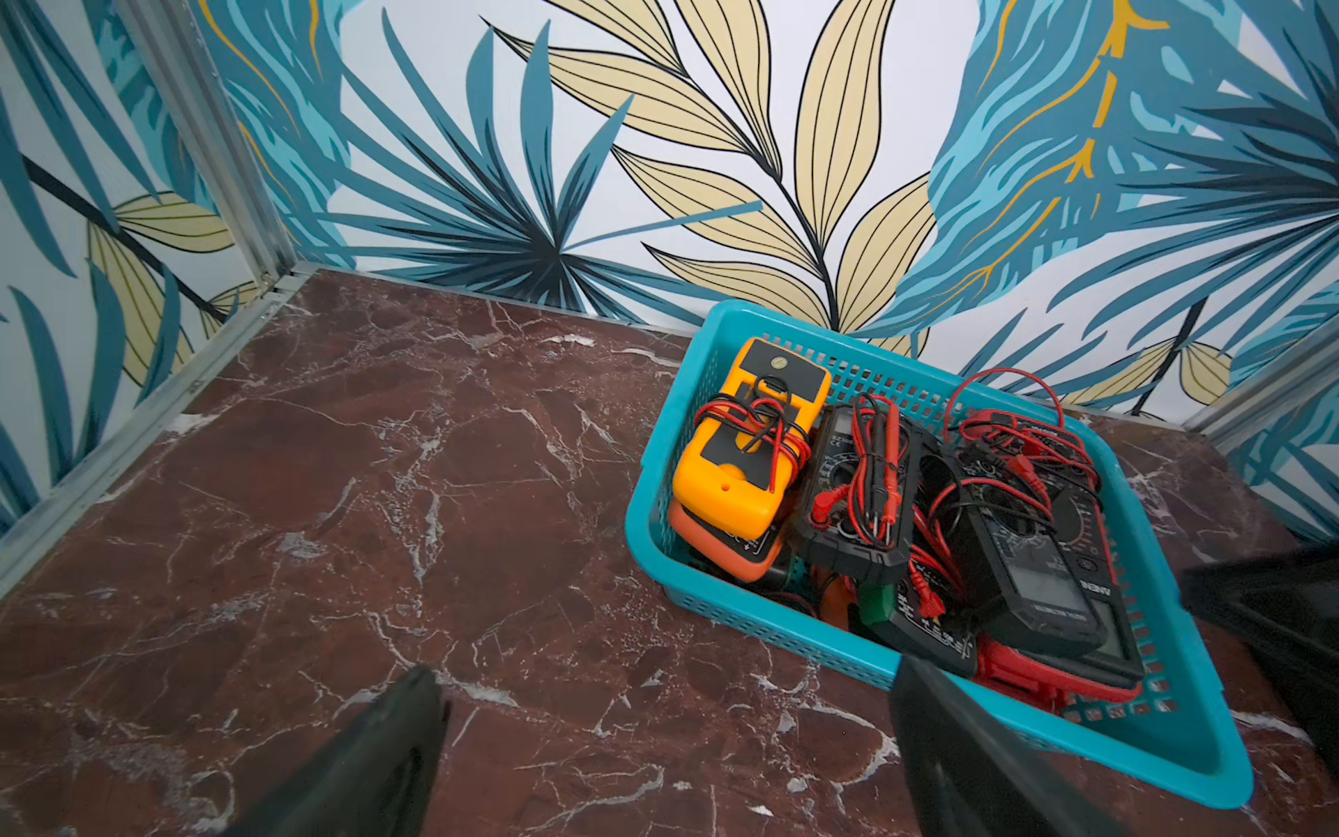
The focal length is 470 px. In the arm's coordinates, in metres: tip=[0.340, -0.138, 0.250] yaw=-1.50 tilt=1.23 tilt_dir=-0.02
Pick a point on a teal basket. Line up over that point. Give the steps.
Teal basket: pixel (1169, 739)
Where the gripper would land: (569, 809)
Error right in the image ≈ 0.330 m
Error up in the image ≈ 0.026 m
Image right, in the arm's axes = (cos(yaw), sin(yaw)) = (cos(-1.50), sin(-1.50)) = (0.071, -0.997)
Image up, in the arm's axes = (-sin(yaw), cos(yaw)) = (0.997, 0.071)
Move = error right * image right + error up * image up = 0.330 * (0.071, -0.997) + 0.026 * (0.997, 0.071) = (0.049, -0.327) m
Goal = tip + move = (0.340, -0.138) + (0.049, -0.327) = (0.389, -0.465) m
Distance to move = sqrt(0.049^2 + (-0.327)^2) = 0.331 m
Lined up before moving (within 0.02 m)? 0.331 >= 0.02, so no
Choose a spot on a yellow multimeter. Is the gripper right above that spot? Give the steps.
Yellow multimeter: pixel (727, 486)
Where the gripper would land: (569, 809)
Error right in the image ≈ 0.062 m
Error up in the image ≈ 0.129 m
Image right, in the arm's axes = (cos(yaw), sin(yaw)) = (cos(-1.50), sin(-1.50)) = (0.071, -0.997)
Image up, in the arm's axes = (-sin(yaw), cos(yaw)) = (0.997, 0.071)
Move = error right * image right + error up * image up = 0.062 * (0.071, -0.997) + 0.129 * (0.997, 0.071) = (0.133, -0.053) m
Goal = tip + move = (0.340, -0.138) + (0.133, -0.053) = (0.473, -0.191) m
Distance to move = sqrt(0.133^2 + (-0.053)^2) = 0.143 m
Lined up (within 0.02 m)? 0.143 >= 0.02, so no
